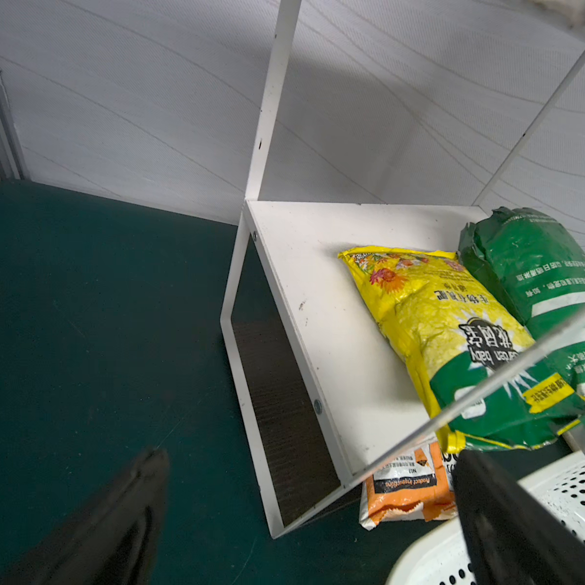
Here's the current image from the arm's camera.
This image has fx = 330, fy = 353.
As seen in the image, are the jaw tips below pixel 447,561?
no
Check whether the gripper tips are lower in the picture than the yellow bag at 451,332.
yes
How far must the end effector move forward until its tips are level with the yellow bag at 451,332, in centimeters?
8.4 cm
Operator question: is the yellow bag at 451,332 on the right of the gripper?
yes
